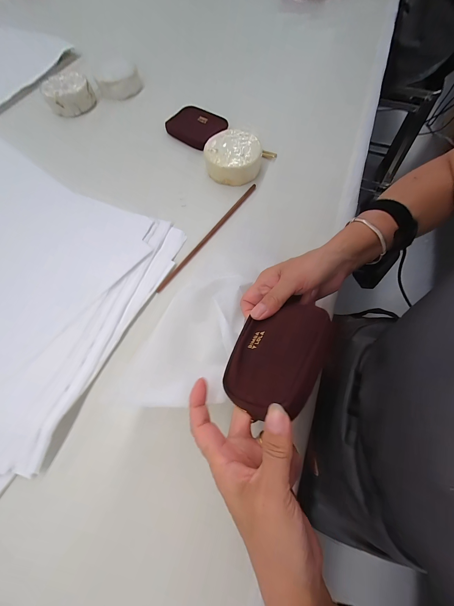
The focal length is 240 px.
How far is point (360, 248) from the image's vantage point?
0.265 metres

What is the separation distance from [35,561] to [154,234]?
16.23 inches

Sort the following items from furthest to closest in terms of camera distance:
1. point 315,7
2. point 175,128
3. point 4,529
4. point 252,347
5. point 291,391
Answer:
point 315,7
point 175,128
point 4,529
point 252,347
point 291,391

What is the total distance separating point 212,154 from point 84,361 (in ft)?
1.211

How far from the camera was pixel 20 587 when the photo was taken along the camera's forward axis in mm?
241

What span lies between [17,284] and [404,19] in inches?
62.33

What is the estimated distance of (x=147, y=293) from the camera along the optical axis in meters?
0.333

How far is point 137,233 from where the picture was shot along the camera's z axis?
1.235 ft

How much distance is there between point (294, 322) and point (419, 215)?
20.1cm

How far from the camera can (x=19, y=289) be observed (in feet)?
1.151

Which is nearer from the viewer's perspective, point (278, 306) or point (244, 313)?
point (278, 306)

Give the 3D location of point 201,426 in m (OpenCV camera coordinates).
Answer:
(-0.021, 0.102, 0.197)

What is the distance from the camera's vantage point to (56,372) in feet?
0.939

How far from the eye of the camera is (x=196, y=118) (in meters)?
0.472

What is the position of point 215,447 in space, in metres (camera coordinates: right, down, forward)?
(-0.009, 0.111, 0.184)

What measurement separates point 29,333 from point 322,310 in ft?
1.188

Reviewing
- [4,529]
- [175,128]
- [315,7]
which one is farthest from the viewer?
[315,7]

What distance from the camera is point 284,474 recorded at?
157 millimetres

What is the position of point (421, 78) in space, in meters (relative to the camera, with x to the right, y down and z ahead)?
(0.818, -0.941, 1.003)

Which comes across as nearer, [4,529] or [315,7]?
[4,529]

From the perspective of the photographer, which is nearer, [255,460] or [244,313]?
[255,460]

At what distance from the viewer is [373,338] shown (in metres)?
0.355

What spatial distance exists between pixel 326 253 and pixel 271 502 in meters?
0.221
